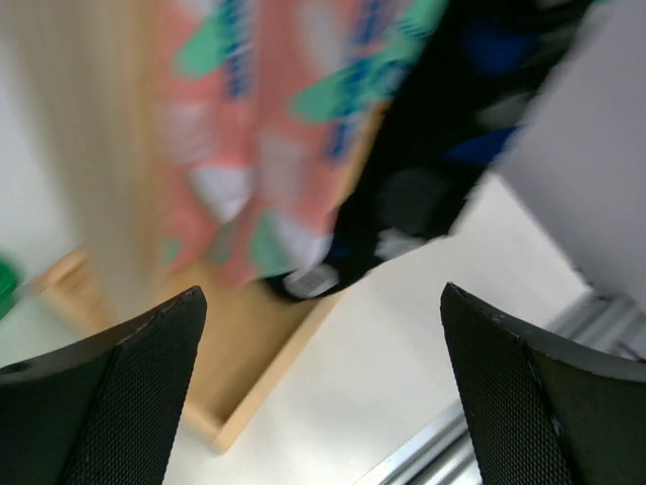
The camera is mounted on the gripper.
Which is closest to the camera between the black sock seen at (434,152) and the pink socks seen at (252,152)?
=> the black sock
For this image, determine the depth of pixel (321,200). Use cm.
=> 26.5 cm
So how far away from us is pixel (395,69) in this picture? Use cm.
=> 20.5 cm
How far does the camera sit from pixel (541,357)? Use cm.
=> 8.0 cm
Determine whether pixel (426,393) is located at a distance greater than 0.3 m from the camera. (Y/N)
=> Y
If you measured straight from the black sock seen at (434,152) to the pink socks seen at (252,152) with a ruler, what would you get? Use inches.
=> 5.0 in
